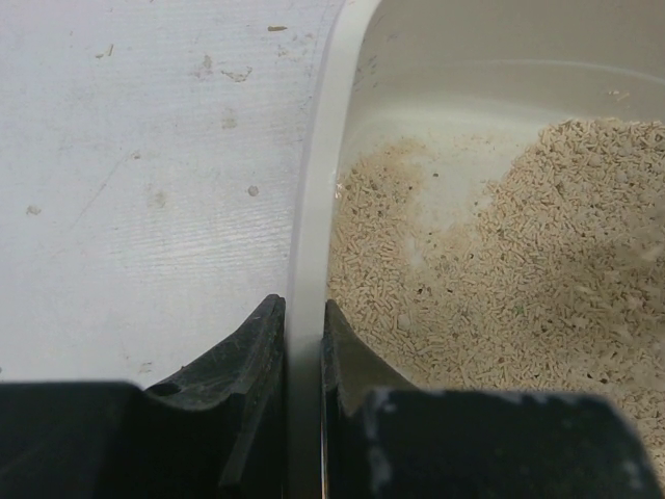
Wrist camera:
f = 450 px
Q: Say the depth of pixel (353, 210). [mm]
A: 218 mm
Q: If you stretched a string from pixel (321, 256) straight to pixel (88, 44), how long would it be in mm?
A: 262 mm
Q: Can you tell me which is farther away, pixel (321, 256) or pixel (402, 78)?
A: pixel (402, 78)
